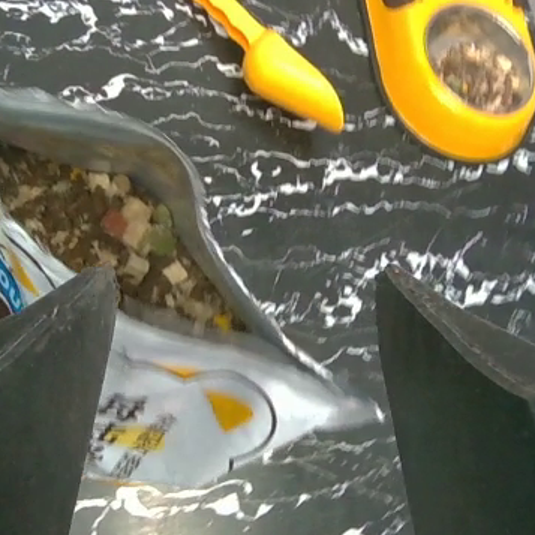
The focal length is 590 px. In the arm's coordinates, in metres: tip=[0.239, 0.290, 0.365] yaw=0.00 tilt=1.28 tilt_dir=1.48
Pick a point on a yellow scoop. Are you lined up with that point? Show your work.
Yellow scoop: pixel (280, 75)
Where the gripper would land if lowered straight down: (112, 393)
Offset right in the image ≈ 0.119 m
Offset up in the image ≈ 0.274 m
Image right, in the arm's axes = (cos(yaw), sin(yaw)) = (cos(0.00), sin(0.00)) = (1.000, 0.000)
Image up, in the arm's axes = (-sin(yaw), cos(yaw)) = (0.000, 1.000)
Move = offset right × image right + offset up × image up = 0.119 × (1.000, 0.000) + 0.274 × (0.000, 1.000) = (0.119, 0.274) m
Target = tip + move = (0.239, 0.290) + (0.119, 0.274) = (0.358, 0.564) m
Length of the move = √(0.119² + 0.274²) = 0.299 m
Lined up (within 0.02 m)? 0.299 ≥ 0.02, so no
